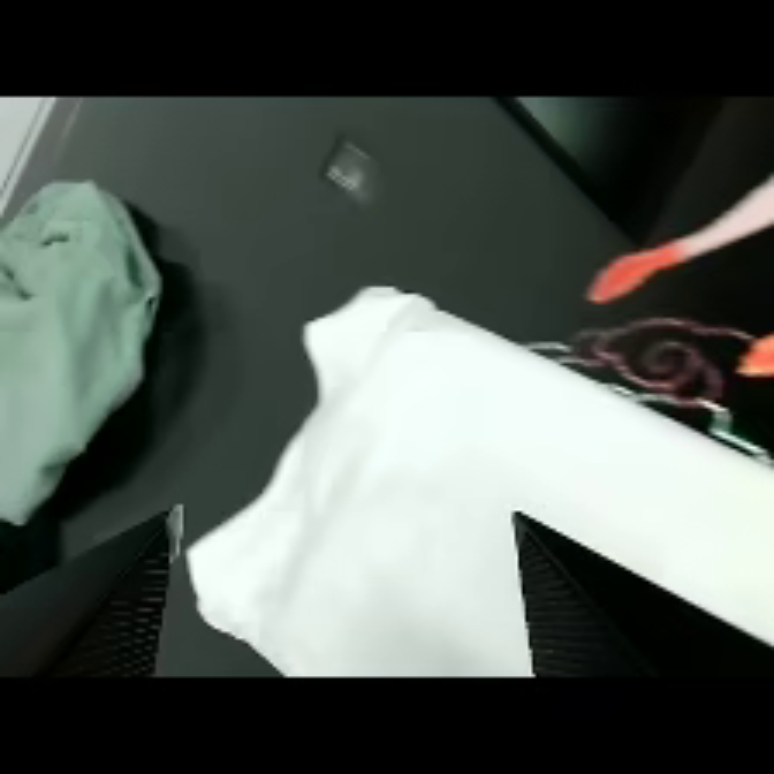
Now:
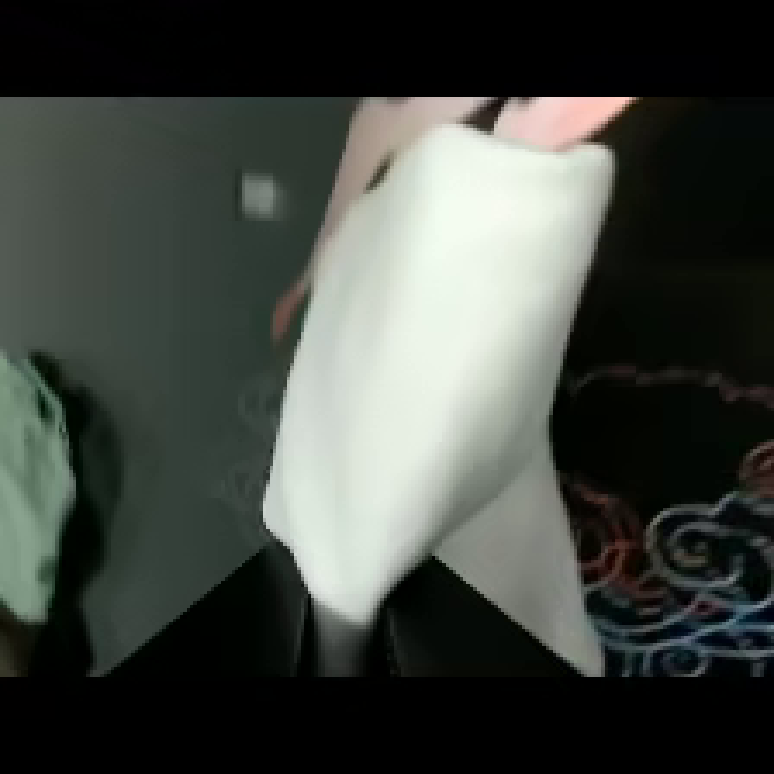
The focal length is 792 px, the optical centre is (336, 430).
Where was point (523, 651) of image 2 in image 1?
on the gripper
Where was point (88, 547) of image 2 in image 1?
[111, 472]
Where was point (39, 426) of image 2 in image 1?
[118, 290]
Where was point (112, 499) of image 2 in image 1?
[179, 422]
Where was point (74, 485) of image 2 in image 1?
[135, 385]
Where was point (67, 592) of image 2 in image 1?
[55, 520]
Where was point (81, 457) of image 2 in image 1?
[149, 352]
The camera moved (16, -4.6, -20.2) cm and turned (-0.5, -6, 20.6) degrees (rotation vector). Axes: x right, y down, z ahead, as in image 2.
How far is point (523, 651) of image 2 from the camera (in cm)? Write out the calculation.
Same point in image 1: it moves with the camera, so can't triangulate
Estimated depth ≈ 14.7 cm
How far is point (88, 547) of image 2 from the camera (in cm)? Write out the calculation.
Same point in image 1: (111, 472)
Lens distortion: small
Corrected for the turn = (111, 472) rotated by (0.5, 6, -20.6) degrees = (224, 525)
Parallax in x = 224 - 88 = 136 px
Pixels from centre = 224 - 336 = -112 px
Depth = (focal length × move right - pixels from centre × move ahead) / parallax = (792 × 16 - (-112) × (-20.2)) / 136 = (12672 - 2262.4) / 136 = 10409.6 / 136 = 76.5 cm
